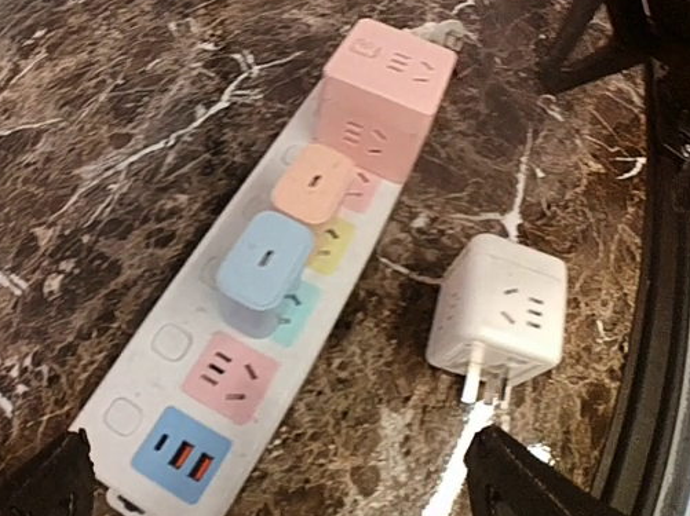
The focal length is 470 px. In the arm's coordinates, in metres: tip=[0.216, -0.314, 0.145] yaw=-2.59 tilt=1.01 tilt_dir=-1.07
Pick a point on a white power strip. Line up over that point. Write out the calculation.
White power strip: pixel (174, 457)
Spot straight below the gripper: (263, 477)
Error right in the image ≈ -0.039 m
Error up in the image ≈ 0.007 m
Image right, in the arm's axes = (cos(yaw), sin(yaw)) = (cos(-2.59), sin(-2.59)) = (-0.852, -0.524)
Image up, in the arm's axes = (-sin(yaw), cos(yaw)) = (0.524, -0.852)
Move = error right · image right + error up · image up = -0.039 · (-0.852, -0.524) + 0.007 · (0.524, -0.852) = (0.037, 0.014) m
Goal = tip + move = (0.216, -0.314) + (0.037, 0.014) = (0.253, -0.300) m
Distance to move = √(0.037² + 0.014²) = 0.040 m
Lined up before moving (within 0.02 m)? 0.040 ≥ 0.02, so no
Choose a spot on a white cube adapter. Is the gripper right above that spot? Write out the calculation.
White cube adapter: pixel (499, 319)
Spot straight below the gripper: (263, 477)
Error right in the image ≈ 0.104 m
Error up in the image ≈ 0.060 m
Image right, in the arm's axes = (cos(yaw), sin(yaw)) = (cos(-2.59), sin(-2.59)) = (-0.852, -0.524)
Image up, in the arm's axes = (-sin(yaw), cos(yaw)) = (0.524, -0.852)
Move = error right · image right + error up · image up = 0.104 · (-0.852, -0.524) + 0.060 · (0.524, -0.852) = (-0.057, -0.106) m
Goal = tip + move = (0.216, -0.314) + (-0.057, -0.106) = (0.159, -0.420) m
Distance to move = √((-0.057)² + (-0.106)²) = 0.120 m
Lined up (within 0.02 m)? 0.120 ≥ 0.02, so no
